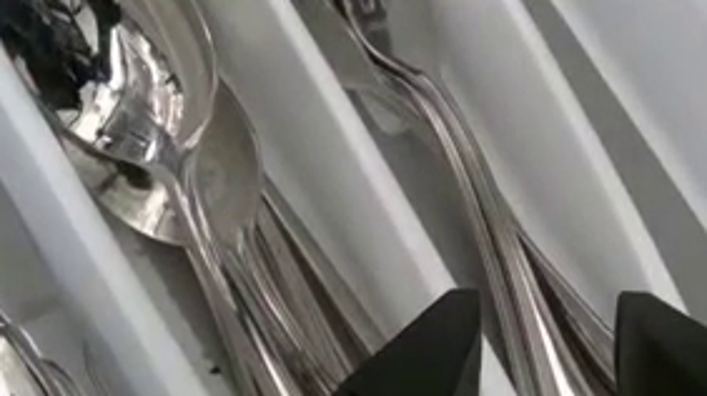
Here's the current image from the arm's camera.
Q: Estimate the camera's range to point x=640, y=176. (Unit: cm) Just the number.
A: 25.8
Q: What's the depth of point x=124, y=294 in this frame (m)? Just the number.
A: 0.166
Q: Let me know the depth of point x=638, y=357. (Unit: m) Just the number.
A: 0.087
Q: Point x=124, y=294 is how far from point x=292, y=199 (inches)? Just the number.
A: 2.0
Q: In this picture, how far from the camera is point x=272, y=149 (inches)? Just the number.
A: 8.0
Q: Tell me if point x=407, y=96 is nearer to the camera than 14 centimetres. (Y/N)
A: N.
